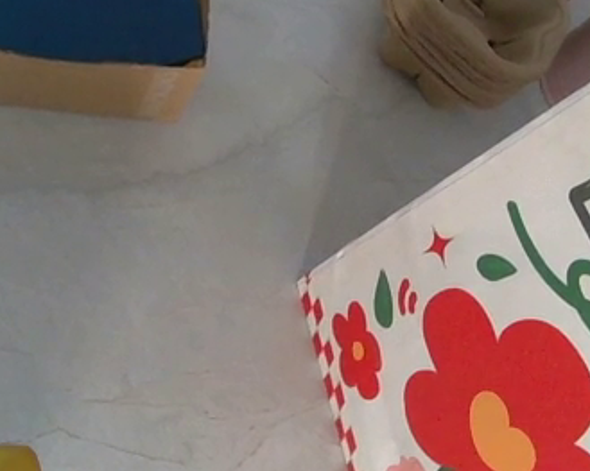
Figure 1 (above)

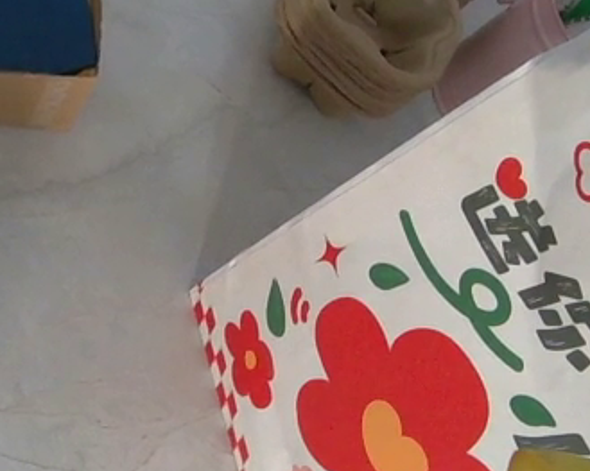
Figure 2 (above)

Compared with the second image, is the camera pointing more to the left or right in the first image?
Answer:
left
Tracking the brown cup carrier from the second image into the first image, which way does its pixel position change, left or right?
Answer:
right
